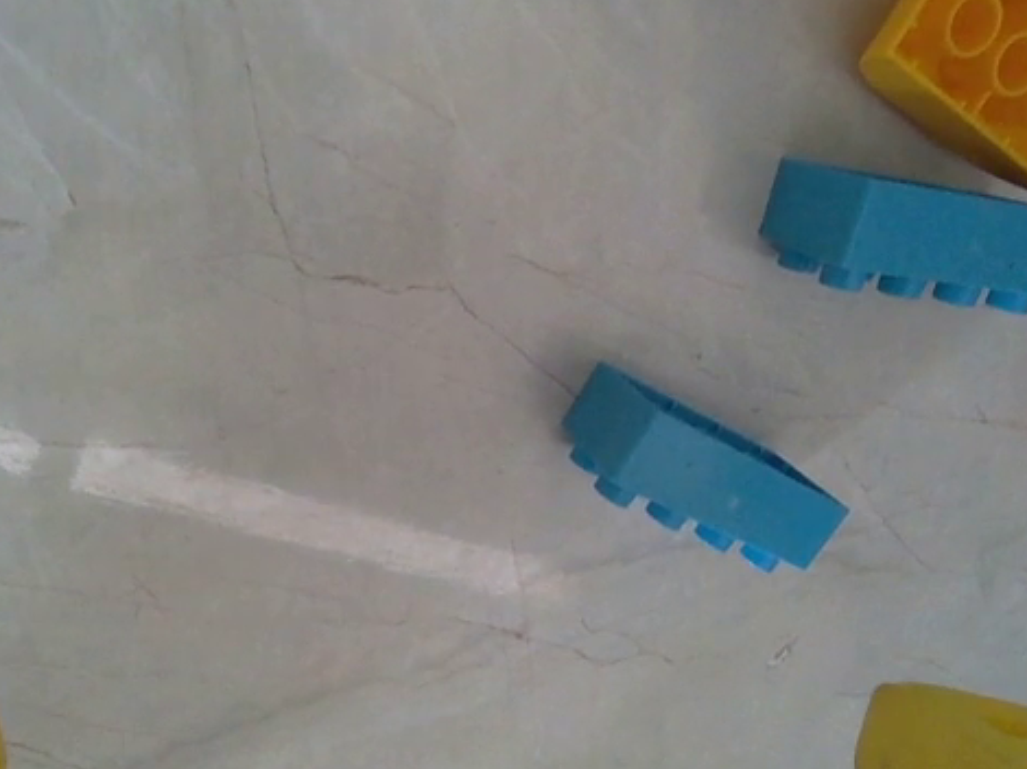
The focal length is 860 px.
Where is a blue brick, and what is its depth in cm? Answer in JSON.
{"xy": [645, 446], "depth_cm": 18.8}
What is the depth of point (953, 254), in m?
0.185
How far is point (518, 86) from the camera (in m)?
0.182
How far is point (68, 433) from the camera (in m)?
0.191
